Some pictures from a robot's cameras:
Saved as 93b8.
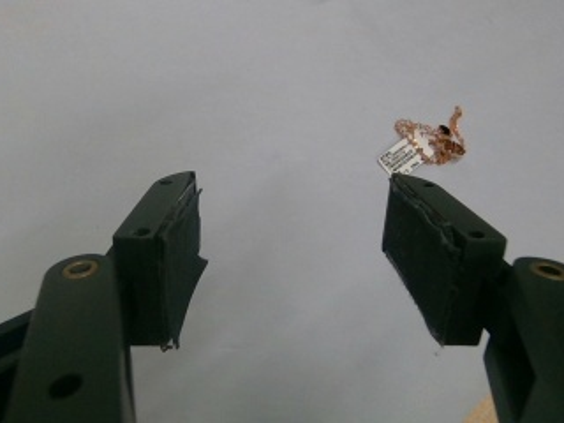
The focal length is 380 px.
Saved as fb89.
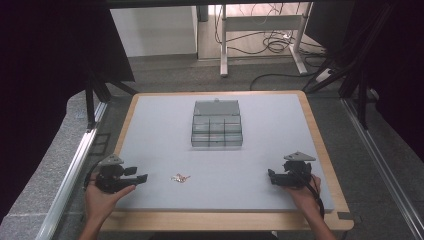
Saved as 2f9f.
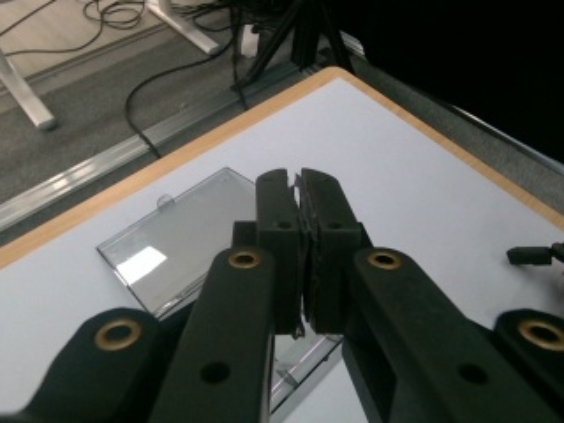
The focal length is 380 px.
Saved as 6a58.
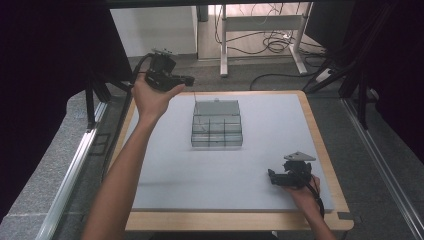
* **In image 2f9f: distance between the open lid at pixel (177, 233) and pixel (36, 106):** 1258 millimeters
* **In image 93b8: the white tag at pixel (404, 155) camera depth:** 194 millimeters
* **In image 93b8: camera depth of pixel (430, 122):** 209 millimeters
